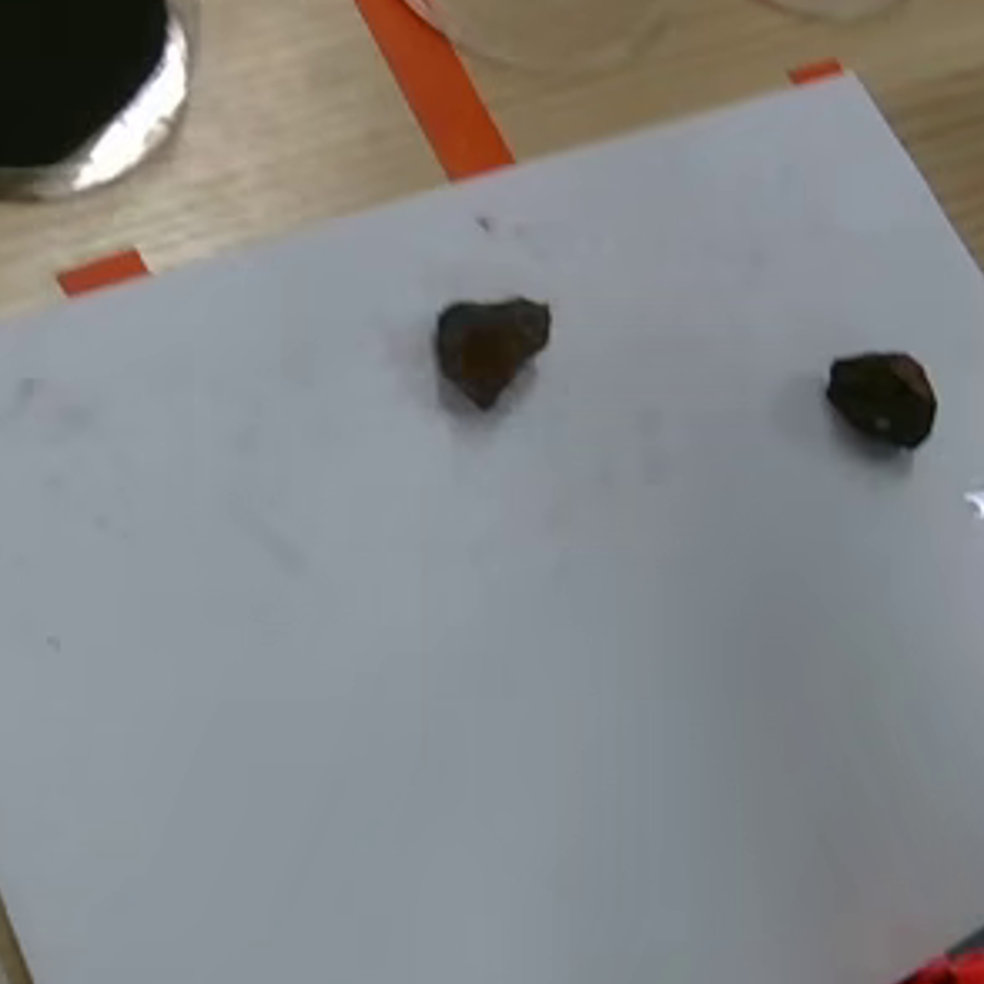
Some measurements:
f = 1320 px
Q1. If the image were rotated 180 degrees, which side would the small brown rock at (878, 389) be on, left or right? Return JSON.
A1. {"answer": "left"}

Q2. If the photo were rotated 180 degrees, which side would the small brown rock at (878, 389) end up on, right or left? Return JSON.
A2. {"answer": "left"}

